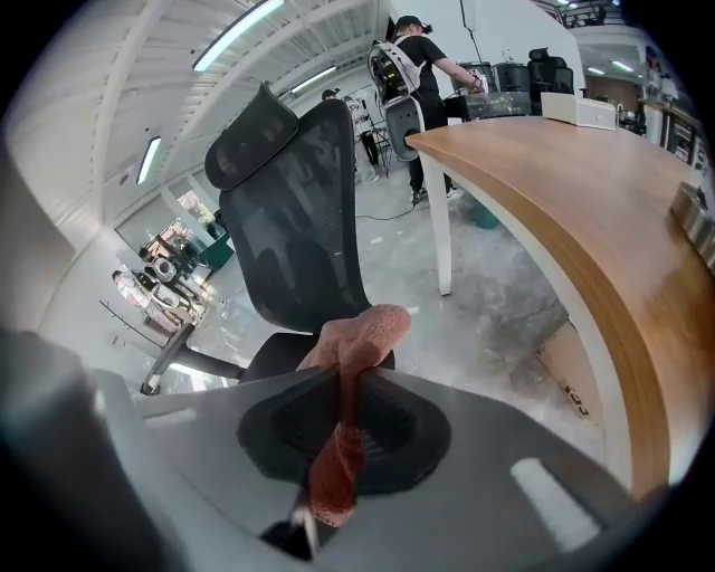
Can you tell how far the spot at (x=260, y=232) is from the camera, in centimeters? That's 44.4 cm.
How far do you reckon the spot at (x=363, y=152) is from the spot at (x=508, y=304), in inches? The distance is about 105.4 in.
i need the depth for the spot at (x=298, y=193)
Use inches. I'd estimate 14.0 in.
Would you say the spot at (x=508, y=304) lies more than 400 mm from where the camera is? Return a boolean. true
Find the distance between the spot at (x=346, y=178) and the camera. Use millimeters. Estimated at 312 mm.
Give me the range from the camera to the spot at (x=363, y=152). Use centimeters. Estimated at 221.7 cm.
